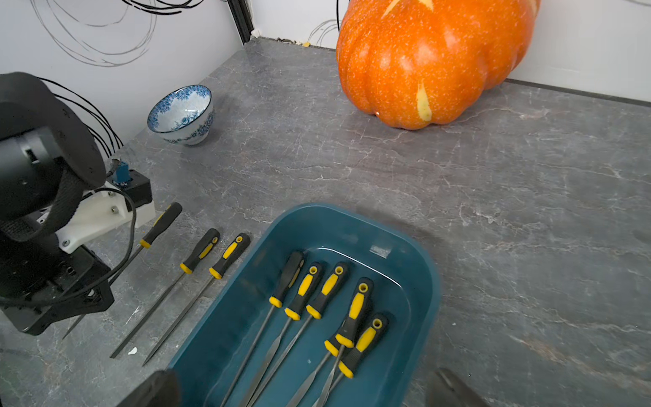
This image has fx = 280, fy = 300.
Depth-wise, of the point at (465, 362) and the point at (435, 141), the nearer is the point at (465, 362).
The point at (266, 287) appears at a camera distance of 291mm.
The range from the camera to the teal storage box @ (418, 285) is 261mm.
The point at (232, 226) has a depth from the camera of 378mm.
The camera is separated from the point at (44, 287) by 208mm.
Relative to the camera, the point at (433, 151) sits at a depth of 394mm.
